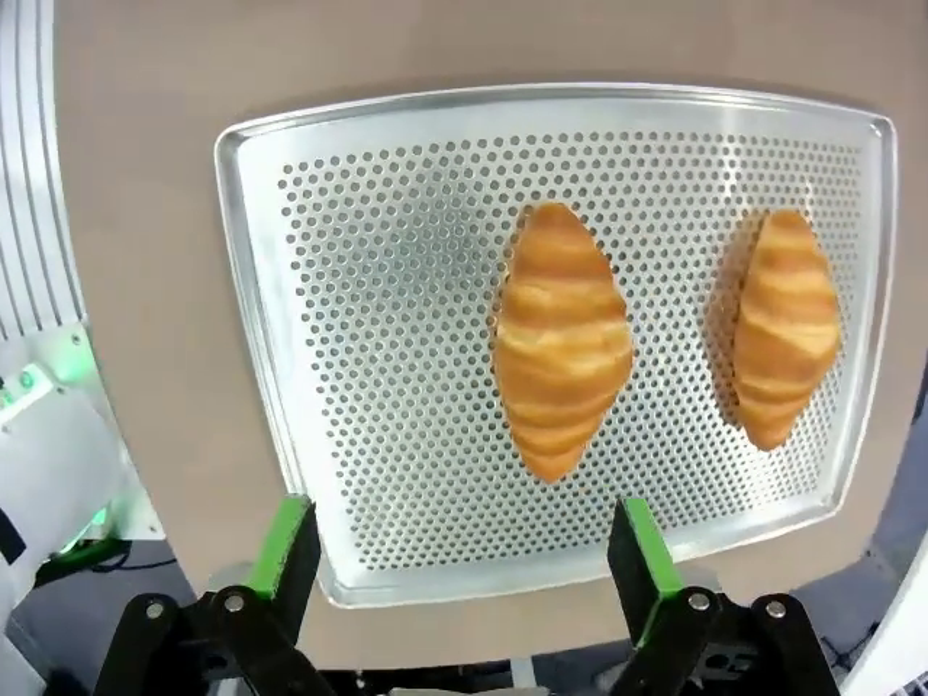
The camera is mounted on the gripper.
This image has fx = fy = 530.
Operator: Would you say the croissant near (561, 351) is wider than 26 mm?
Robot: Yes
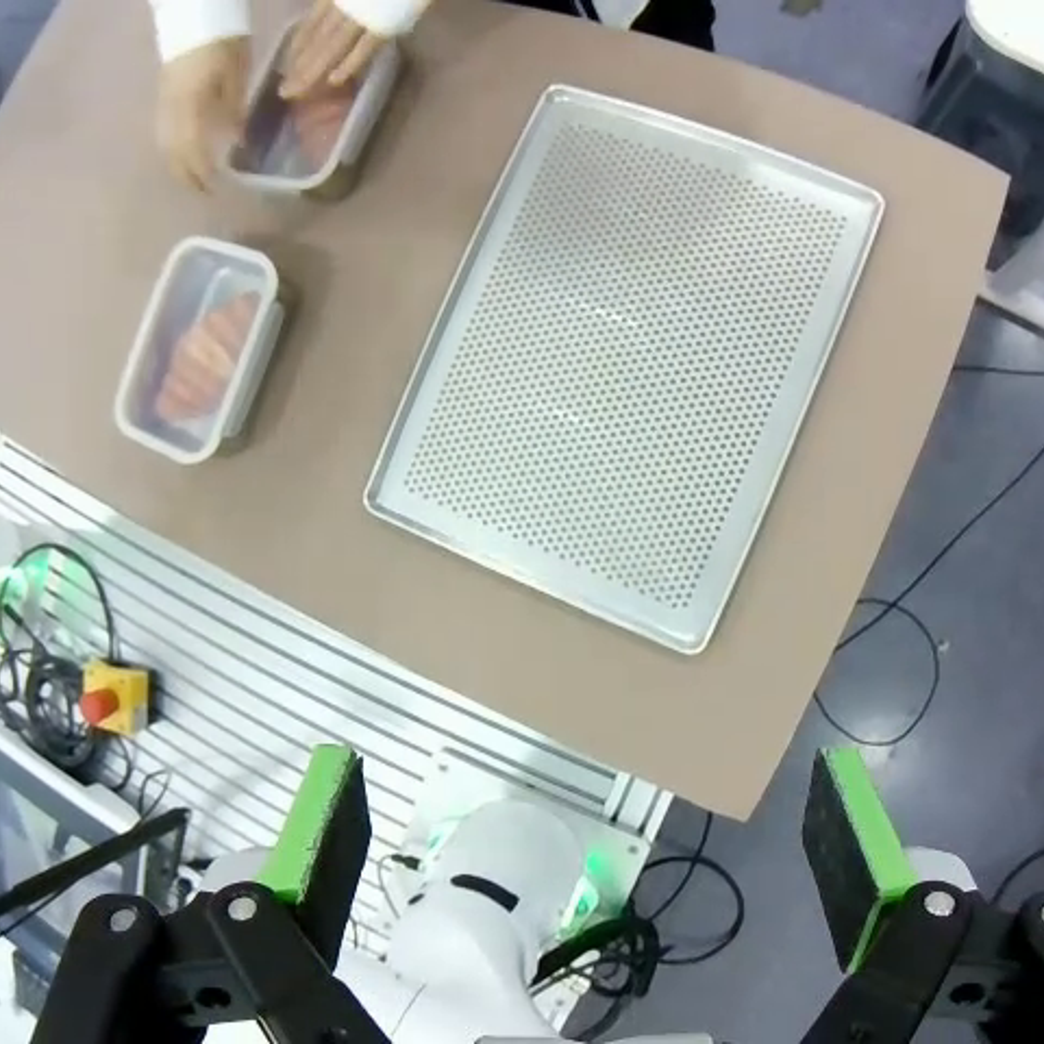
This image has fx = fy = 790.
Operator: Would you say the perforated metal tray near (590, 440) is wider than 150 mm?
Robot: Yes
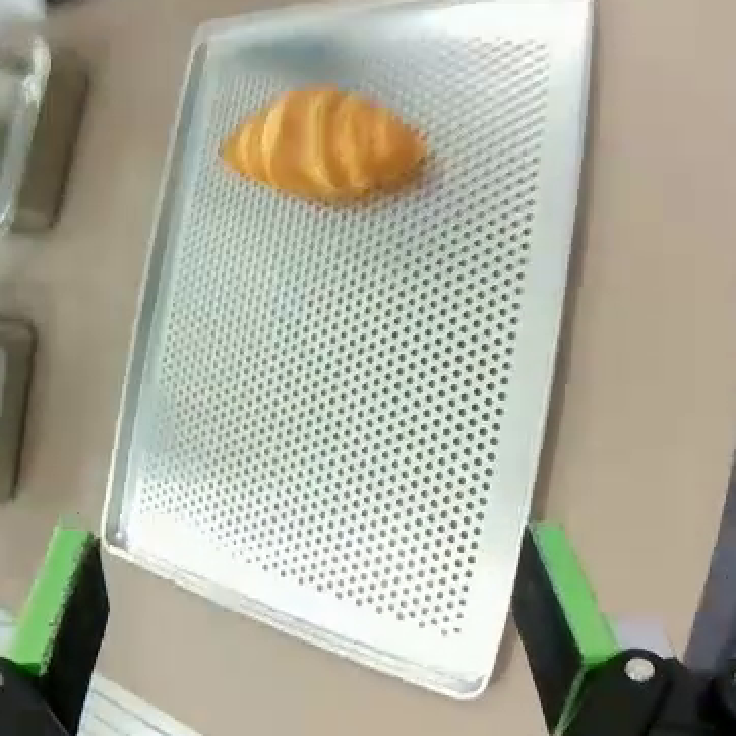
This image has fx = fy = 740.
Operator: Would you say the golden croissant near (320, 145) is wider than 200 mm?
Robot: No
